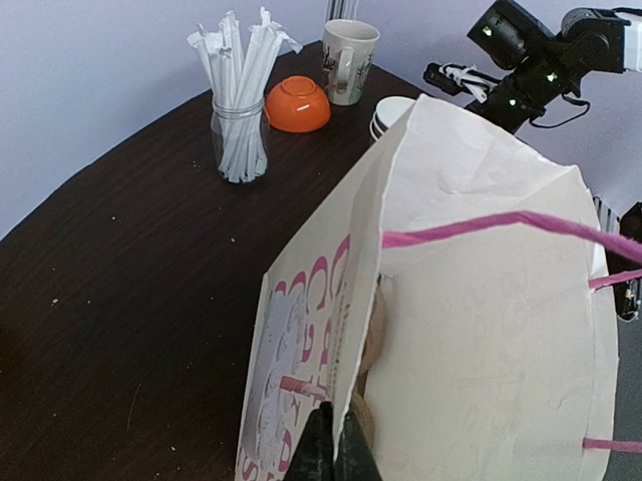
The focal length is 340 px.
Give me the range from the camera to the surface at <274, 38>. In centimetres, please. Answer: 29.8
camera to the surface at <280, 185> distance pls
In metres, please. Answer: 0.457
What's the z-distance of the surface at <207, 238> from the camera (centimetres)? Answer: 40.0
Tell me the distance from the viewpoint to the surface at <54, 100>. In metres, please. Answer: 0.334
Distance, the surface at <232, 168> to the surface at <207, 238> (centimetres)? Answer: 9.8
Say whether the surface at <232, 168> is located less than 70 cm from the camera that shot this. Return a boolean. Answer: True
